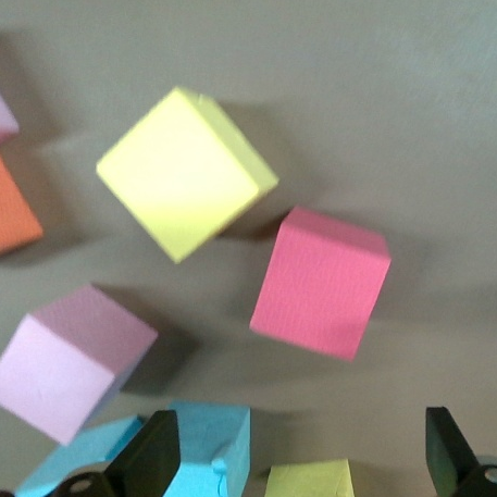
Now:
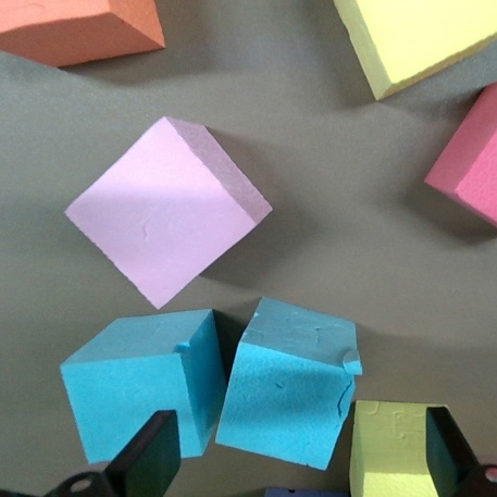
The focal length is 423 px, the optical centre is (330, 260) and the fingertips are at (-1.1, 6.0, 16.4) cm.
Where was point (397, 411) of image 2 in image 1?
[303, 472]
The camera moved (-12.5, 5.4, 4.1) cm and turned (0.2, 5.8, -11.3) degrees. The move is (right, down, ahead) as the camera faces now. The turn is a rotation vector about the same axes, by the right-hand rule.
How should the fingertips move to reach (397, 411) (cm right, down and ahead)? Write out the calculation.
In image 1: (303, 472)
Lens distortion: small
With the camera's turn undone = (303, 472) rotated by (-0.2, -5.8, 11.3) degrees = (218, 464)
Shift in x = 218 − 397 = -179 px
Pixels from centre = 218 − 330 = -112 px
Depth = (focal length × move right − pixels from centre × move ahead) / shift = (423 × (-12.5) − (-112) × 4.1) / (-179) = (-5287.5 − (-459.2)) / (-179) = -4828.3 / (-179) = 27.0 cm
Right of the camera = (x − centre x) × depth / focal length = (397 − 330) × 27.0 / 423 = 4.3 cm
Down from the camera = (y − centre y) × depth / focal length = (411 − 260) × 27.0 / 423 = 9.6 cm
From the fingertips = (right, down, depth) − fingertips = (4.3, 9.6, 27.0) − (-1.1, 6.0, 16.4) = (5.4, 3.6, 10.6) cm
Between the fingers? no
